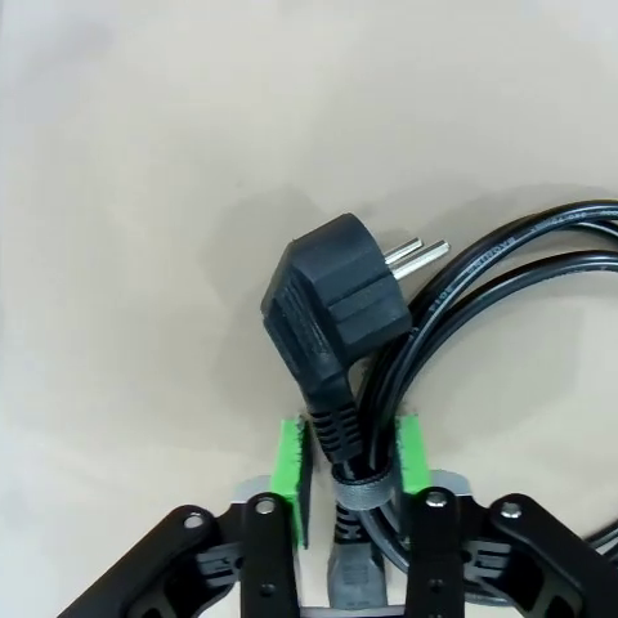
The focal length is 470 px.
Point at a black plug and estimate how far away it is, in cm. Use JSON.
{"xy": [335, 305], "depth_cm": 11.5}
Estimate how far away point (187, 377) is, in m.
0.151
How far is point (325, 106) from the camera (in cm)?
13.3
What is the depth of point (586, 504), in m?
0.165
